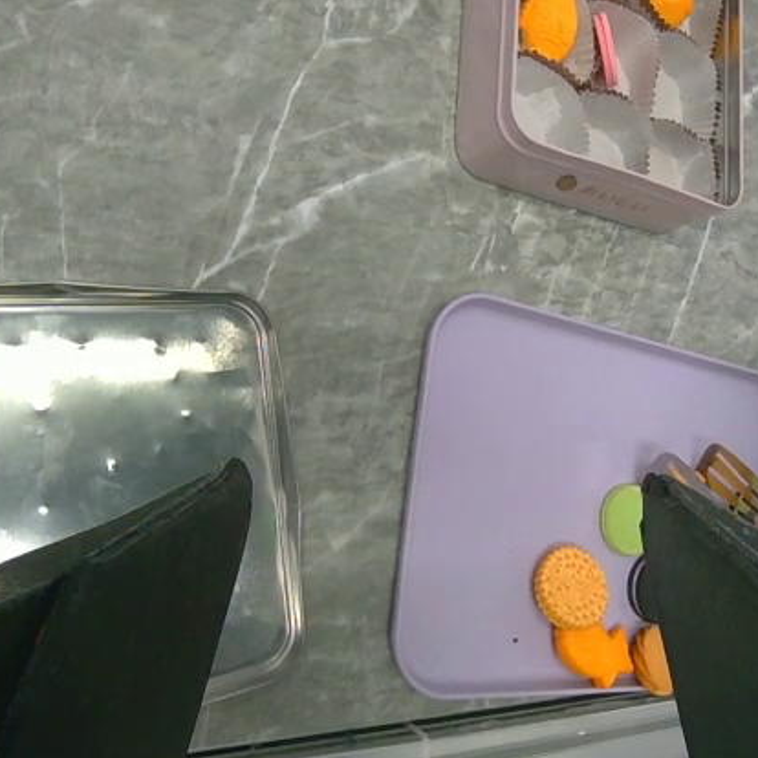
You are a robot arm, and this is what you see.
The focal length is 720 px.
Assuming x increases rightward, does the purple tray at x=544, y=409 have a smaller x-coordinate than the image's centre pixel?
No
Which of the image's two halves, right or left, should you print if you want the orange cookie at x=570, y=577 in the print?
Right
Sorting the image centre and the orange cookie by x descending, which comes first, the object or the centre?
The object
